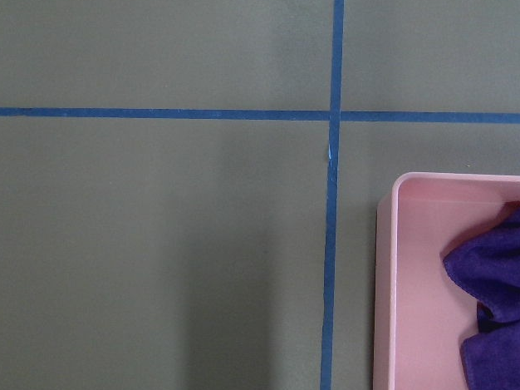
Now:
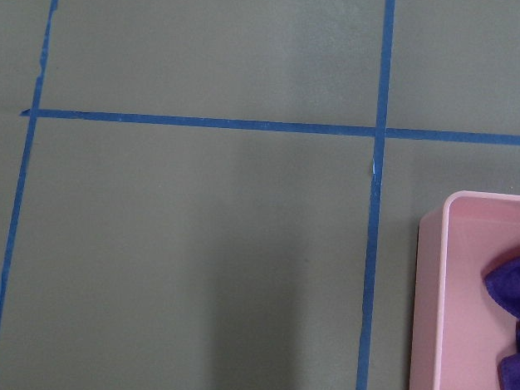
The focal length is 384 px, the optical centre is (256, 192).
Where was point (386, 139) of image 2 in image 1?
[341, 122]
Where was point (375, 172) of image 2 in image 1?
[331, 157]
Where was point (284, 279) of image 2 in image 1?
[243, 272]
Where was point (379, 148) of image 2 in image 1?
[334, 132]
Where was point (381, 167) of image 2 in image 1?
[337, 152]
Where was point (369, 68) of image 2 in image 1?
[321, 50]
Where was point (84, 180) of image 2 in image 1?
[30, 181]
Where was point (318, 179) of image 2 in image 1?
[274, 167]
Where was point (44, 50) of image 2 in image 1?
out of view
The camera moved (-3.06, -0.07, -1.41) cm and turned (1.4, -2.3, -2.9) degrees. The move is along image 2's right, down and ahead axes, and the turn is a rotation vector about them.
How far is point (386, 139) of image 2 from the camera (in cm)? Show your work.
In image 1: (341, 122)
Lens distortion: small
Corrected for the turn = (341, 122) rotated by (-1.4, 2.3, 2.9) degrees = (360, 136)
Parallax in x = 360 - 386 = -26 px
Pixels from centre = 360 - 256 = 104 px
Depth = (focal length · move right - pixels from centre · move ahead) / parallax = (384 · (-3.06) - 104 · (-1.41)) / (-26) = (-1175.04 - (-146.64)) / (-26) = -1028.4 / (-26) = 39.6 cm
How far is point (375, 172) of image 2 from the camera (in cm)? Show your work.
In image 1: (331, 157)
Lens distortion: small
Corrected for the turn = (331, 157) rotated by (-1.4, 2.3, 2.9) degrees = (348, 170)
Parallax in x = 348 - 375 = -27 px
Pixels from centre = 348 - 256 = 92 px
Depth = (focal length · move right - pixels from centre · move ahead) / parallax = (384 · (-3.06) - 92 · (-1.41)) / (-27) = (-1175.04 - (-129.72)) / (-27) = -1045.32 / (-27) = 38.7 cm
